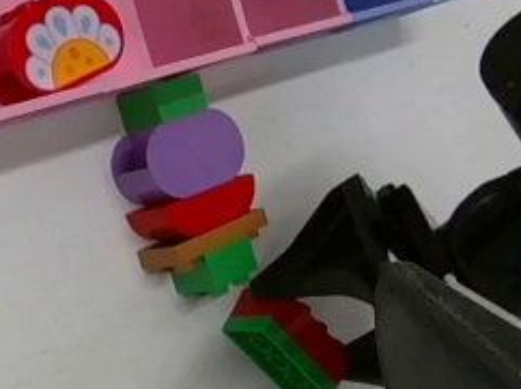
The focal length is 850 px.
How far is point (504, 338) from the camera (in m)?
0.104
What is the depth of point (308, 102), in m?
0.521
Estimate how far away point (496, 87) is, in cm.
33.3
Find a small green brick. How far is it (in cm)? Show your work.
Pixel: (171, 99)
Edge pixels: (122, 115), (204, 89)
Size in pixels = √((204 - 122)² + (115 - 89)²) = 86 px
Physical size ≈ 4.3 cm
Depth = focal length · physical size / size in pixels = 850 · 4.3 / 86 = 42.5 cm
